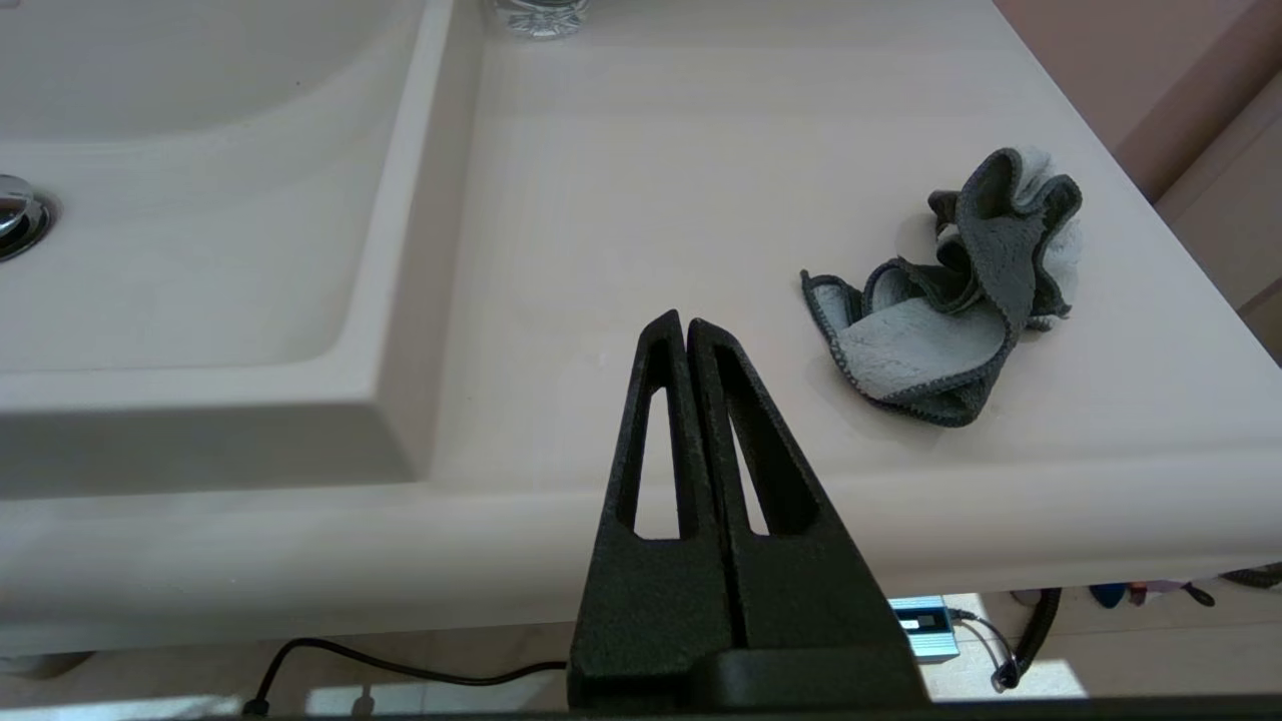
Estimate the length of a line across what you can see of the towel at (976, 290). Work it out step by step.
True span ≈ 12.4 cm
Edges: (842, 374), (1077, 228)
Apparent span = √((1077 - 842)² + (374 - 228)²) = 277 px
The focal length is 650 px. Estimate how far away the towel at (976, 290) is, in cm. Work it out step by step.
Depth = focal length × true span / apparent span = 650 × 12.4 / 277 = 29.1 cm
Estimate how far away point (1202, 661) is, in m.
0.933
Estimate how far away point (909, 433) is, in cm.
27.2
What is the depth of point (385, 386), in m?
0.210
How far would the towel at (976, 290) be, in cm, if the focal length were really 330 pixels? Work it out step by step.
Depth = focal length × true span / apparent span = 330 × 12.4 / 277 = 14.8 cm
